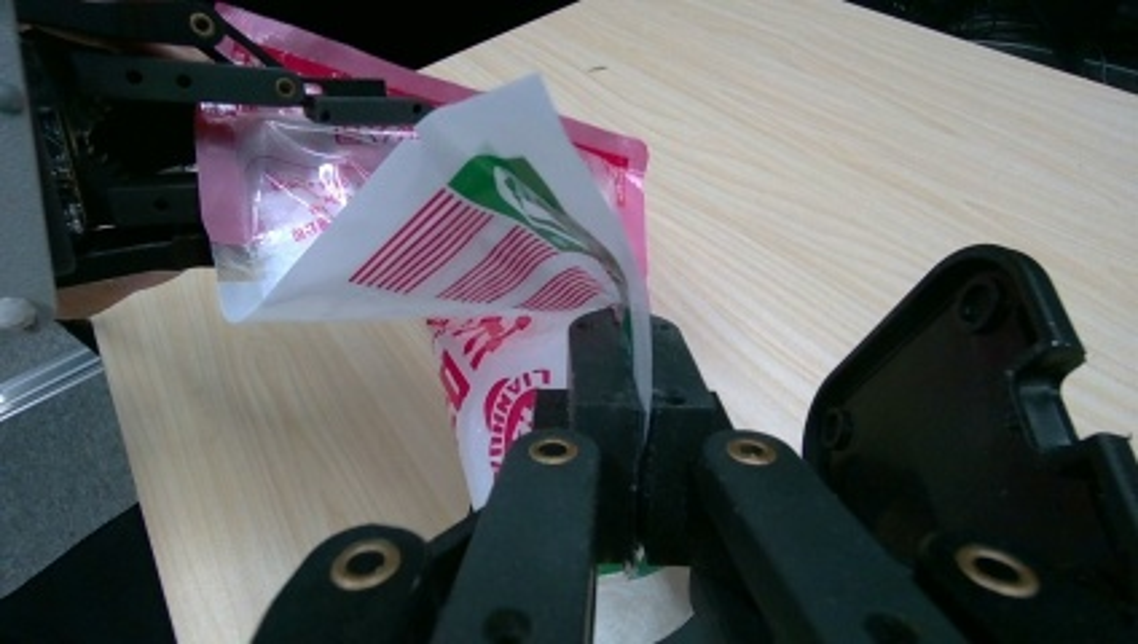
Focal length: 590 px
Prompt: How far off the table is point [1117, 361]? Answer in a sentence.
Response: It's 0.000 metres up.

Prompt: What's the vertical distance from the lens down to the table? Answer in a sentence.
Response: It's 0.234 metres up.

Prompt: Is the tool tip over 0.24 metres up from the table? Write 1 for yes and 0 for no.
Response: 0.

